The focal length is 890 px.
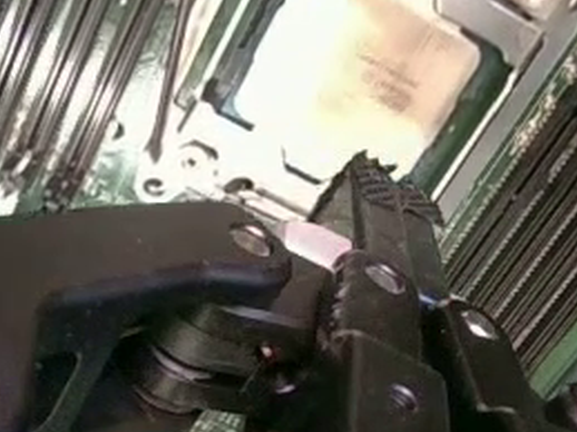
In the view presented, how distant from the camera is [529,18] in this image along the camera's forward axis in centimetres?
19.0

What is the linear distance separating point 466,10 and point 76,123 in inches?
3.54

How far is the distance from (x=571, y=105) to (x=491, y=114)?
0.02 meters

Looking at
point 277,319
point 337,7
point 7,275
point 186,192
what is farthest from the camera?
point 186,192

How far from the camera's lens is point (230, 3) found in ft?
0.63

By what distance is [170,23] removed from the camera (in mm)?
194

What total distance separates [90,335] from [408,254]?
0.205 feet

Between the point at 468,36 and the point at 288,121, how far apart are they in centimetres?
4.3

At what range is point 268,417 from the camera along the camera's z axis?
11.1cm

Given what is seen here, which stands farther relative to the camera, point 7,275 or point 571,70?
point 571,70

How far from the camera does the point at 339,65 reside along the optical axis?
191 mm

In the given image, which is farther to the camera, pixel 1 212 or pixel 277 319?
pixel 1 212

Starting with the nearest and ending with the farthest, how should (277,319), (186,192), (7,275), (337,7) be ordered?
(7,275)
(277,319)
(337,7)
(186,192)

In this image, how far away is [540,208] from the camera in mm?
210

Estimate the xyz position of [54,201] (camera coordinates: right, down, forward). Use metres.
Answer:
(-0.054, -0.003, 0.206)

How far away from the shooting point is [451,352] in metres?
0.12

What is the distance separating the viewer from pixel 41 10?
192 mm

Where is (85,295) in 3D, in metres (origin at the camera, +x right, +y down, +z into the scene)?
(-0.020, 0.008, 0.088)

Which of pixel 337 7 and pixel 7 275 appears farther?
pixel 337 7

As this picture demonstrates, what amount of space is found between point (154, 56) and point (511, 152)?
8.4cm

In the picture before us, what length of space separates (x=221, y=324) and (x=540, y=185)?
123mm

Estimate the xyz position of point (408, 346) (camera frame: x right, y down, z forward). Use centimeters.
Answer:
(1.5, 1.6, 11.0)

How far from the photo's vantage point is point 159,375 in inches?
4.21
